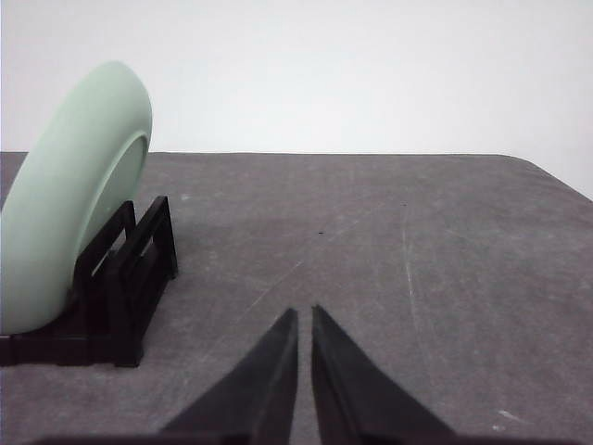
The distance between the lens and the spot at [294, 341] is 102 millimetres.
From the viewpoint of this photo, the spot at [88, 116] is 229 millimetres away.
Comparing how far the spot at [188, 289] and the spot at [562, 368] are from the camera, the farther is the spot at [188, 289].
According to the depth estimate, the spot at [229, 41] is 651 millimetres from the camera.
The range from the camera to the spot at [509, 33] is 660 millimetres.
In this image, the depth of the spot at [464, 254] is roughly 440 millimetres.
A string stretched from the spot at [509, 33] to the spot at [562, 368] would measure 554 millimetres.
